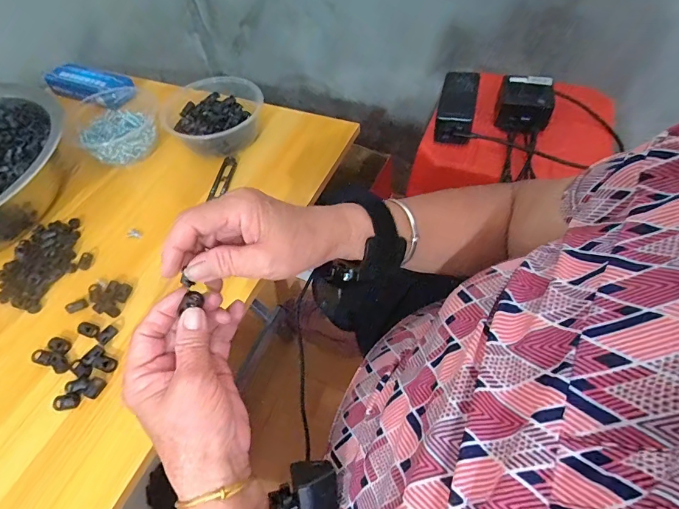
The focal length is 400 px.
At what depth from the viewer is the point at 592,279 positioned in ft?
0.627

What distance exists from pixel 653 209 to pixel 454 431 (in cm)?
14.8

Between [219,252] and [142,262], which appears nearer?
[219,252]

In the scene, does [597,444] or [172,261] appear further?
[172,261]

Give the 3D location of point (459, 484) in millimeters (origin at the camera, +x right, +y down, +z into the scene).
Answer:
(52, 99, 171)

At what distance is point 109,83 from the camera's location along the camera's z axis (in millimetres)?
669

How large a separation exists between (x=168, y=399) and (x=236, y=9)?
3.232ft

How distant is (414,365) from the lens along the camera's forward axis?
0.887 ft

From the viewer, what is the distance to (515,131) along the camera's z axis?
2.019ft

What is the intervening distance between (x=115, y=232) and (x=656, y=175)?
1.767ft

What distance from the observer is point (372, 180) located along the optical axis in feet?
2.959

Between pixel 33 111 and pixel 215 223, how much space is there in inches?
19.31

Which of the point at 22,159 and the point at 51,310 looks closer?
the point at 51,310

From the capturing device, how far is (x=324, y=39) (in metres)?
0.901

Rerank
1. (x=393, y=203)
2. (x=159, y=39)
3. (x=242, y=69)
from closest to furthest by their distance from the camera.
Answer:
1. (x=393, y=203)
2. (x=159, y=39)
3. (x=242, y=69)

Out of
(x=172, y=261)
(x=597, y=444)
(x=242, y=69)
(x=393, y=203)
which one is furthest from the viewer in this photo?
(x=242, y=69)

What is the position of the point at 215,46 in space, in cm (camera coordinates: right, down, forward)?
(-32.6, -54.4, 103.7)

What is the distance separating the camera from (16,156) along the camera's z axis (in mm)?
542

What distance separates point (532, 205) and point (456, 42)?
1.986ft

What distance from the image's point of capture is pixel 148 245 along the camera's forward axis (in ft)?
1.600

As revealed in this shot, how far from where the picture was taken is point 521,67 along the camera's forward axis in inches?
34.43

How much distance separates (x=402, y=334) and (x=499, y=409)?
6.64 inches

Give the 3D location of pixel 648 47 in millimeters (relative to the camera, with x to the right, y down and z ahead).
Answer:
(620, -415, 796)
